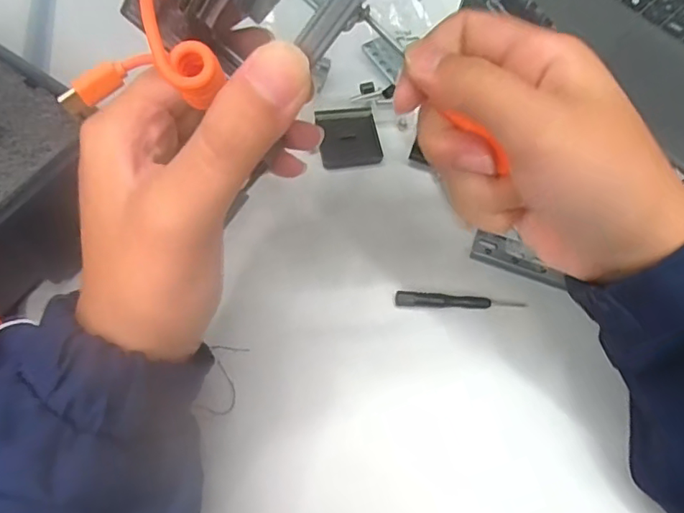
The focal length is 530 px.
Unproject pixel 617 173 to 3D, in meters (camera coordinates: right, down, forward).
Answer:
(0.090, -0.027, 0.172)

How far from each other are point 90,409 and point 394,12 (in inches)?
12.31

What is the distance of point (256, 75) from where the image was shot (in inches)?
5.36

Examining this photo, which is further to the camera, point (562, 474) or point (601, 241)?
point (562, 474)

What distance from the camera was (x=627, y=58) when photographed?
1.257 ft

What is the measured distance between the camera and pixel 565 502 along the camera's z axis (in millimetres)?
252

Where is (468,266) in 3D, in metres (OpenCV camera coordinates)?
(0.072, 0.006, 0.301)

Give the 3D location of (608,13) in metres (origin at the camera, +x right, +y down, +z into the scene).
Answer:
(0.200, -0.182, 0.395)

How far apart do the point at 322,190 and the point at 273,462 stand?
0.505ft

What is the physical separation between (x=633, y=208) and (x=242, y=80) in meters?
0.132

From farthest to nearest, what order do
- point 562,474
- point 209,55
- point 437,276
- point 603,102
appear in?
point 437,276 > point 562,474 > point 603,102 > point 209,55

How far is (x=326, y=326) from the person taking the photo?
0.278 m

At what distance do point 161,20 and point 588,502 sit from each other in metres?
0.276

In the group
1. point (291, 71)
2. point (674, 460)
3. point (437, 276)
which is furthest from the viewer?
point (437, 276)

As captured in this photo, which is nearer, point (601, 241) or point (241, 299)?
point (601, 241)

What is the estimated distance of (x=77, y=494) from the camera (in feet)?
0.522

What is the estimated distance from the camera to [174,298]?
0.164 meters

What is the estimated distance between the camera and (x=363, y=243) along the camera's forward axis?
30.3 cm

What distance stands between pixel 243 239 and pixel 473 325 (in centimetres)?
13.4

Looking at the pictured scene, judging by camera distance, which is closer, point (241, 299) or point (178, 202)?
point (178, 202)

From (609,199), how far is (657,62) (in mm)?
271

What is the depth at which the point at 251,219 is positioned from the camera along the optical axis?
29.9cm

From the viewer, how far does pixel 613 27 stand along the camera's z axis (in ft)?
1.282
